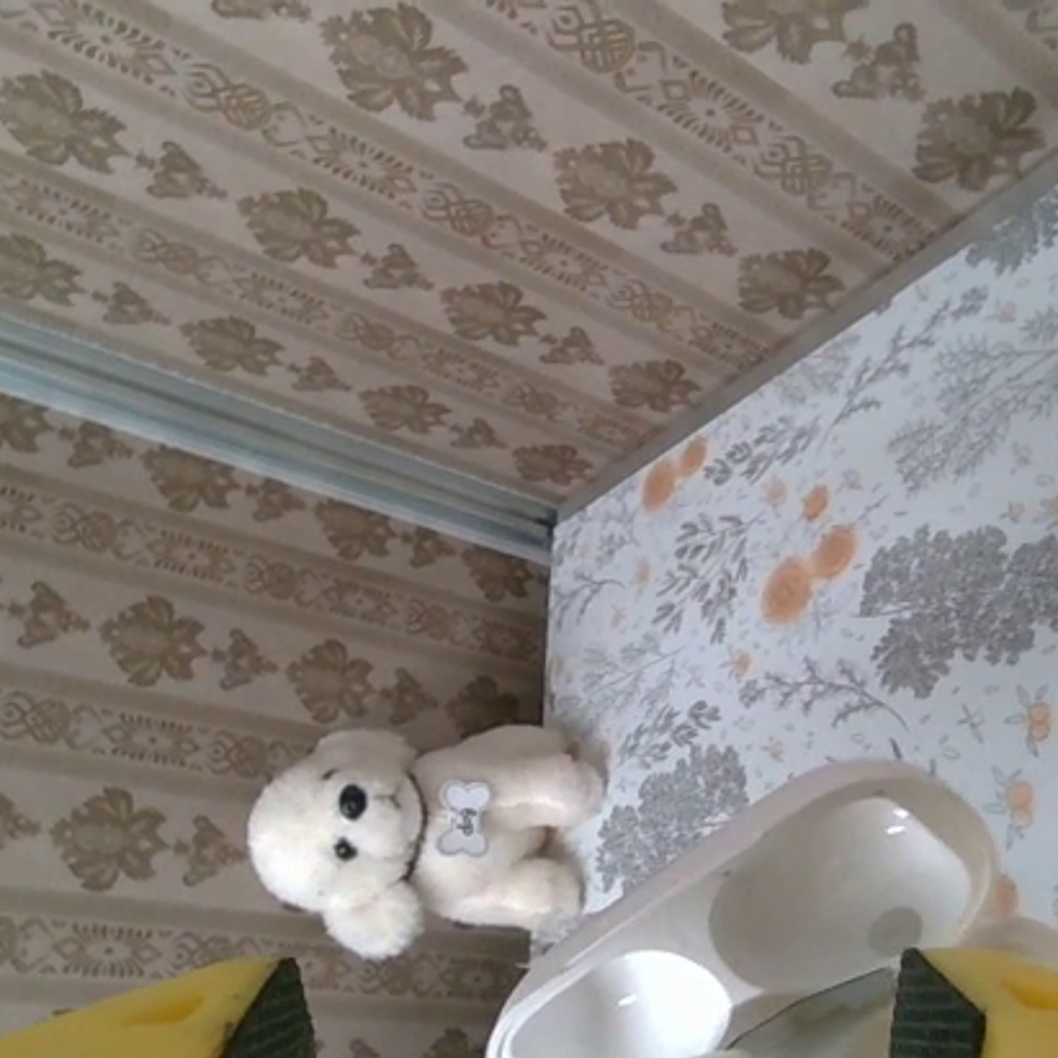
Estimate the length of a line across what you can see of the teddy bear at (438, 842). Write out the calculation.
True size ~ 20.4 cm
Edge pixels: (248, 846), (546, 841)
Size in the image = sqrt((546 - 248)**2 + (846 - 841)**2) = 298 px
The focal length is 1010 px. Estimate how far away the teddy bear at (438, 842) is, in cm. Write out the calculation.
Distance = focal length * true size / size in the image = 1010 * 20.4 / 298 = 69.1 cm
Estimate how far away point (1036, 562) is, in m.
0.461
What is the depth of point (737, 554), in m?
0.648
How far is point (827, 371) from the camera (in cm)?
61.7
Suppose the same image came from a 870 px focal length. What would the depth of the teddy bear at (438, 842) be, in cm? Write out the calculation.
Distance = focal length * true size / size in the image = 870 * 20.4 / 298 = 59.6 cm
